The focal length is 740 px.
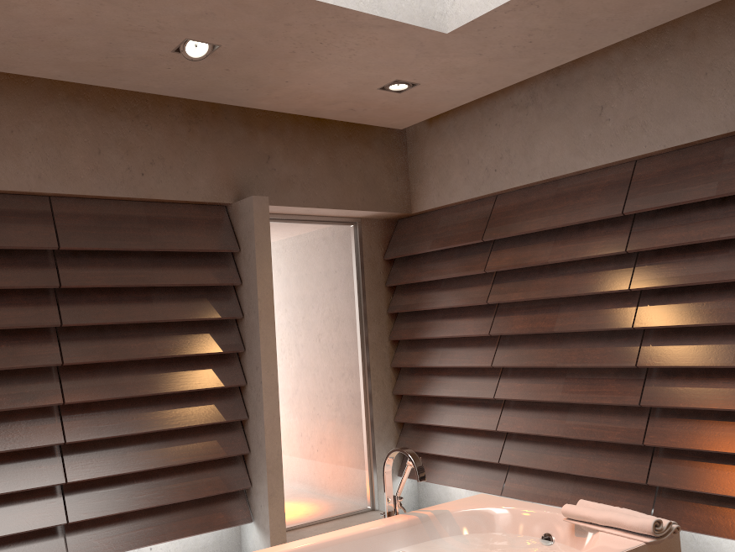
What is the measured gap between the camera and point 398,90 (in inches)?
158

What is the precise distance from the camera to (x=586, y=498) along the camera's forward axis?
12.9 ft

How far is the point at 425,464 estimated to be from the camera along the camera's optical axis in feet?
16.4

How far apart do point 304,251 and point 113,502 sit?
77.0 inches

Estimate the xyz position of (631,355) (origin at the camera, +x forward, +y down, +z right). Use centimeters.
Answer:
(370, 40, 131)

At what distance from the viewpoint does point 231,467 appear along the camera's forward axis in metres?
4.16

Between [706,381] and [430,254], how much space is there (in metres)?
2.06

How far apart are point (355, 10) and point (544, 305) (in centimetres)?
203

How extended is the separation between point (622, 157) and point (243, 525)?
289 centimetres

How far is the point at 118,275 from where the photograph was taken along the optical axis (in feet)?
12.7

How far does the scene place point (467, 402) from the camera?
4.72m

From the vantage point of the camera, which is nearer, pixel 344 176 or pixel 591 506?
pixel 591 506

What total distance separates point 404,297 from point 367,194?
769mm

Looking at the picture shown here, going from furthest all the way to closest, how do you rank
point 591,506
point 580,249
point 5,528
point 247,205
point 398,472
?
point 398,472 → point 247,205 → point 580,249 → point 5,528 → point 591,506

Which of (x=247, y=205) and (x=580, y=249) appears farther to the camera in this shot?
(x=247, y=205)

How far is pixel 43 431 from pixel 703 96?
3494 millimetres

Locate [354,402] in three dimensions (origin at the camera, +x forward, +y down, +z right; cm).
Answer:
(506, 85, -9)

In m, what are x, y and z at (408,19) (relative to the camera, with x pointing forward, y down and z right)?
(3.17, -1.09, 0.17)

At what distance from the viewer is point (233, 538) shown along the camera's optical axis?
4250mm

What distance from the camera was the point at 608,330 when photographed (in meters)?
3.89

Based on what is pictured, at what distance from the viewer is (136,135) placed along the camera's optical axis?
404 cm

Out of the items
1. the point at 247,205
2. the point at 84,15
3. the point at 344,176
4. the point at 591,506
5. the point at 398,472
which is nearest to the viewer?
the point at 591,506
